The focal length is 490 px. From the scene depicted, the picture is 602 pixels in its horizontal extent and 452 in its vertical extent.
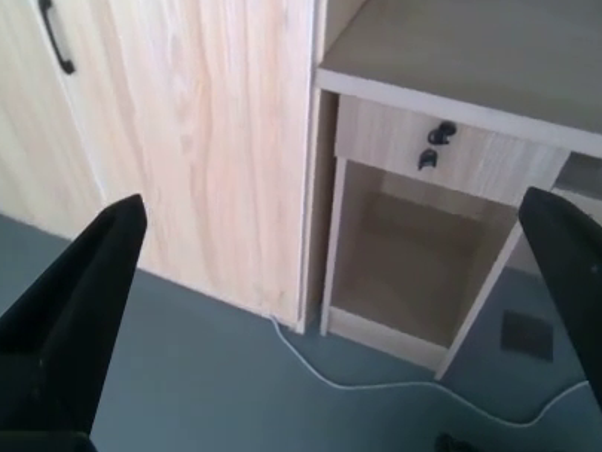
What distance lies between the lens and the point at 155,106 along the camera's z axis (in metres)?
0.690

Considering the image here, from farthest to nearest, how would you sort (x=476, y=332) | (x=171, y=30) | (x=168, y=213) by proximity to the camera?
(x=476, y=332)
(x=168, y=213)
(x=171, y=30)

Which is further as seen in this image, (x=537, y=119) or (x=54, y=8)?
(x=54, y=8)

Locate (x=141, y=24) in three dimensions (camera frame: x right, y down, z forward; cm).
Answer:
(-19.9, -25.1, 60.1)

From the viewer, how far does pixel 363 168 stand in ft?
2.660

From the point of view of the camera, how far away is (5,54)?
72.2 centimetres

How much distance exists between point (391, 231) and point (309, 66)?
578mm

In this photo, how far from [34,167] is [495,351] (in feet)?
3.256

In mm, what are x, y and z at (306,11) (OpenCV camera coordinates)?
(5, -229, 521)

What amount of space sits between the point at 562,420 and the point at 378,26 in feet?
2.656

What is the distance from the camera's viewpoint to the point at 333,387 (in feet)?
3.191

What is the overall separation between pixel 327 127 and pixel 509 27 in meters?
0.268

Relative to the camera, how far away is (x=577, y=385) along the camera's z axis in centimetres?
98.7

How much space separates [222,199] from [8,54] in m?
0.389

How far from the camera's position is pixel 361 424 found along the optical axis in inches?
36.71

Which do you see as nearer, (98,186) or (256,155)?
(256,155)

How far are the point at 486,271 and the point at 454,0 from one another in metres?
0.397

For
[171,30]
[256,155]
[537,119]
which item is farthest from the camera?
[256,155]

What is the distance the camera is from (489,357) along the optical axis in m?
1.018

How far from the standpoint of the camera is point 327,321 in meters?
1.001

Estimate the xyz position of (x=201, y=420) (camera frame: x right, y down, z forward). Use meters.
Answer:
(-0.192, 0.371, 0.922)

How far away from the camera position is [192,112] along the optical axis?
0.672 metres
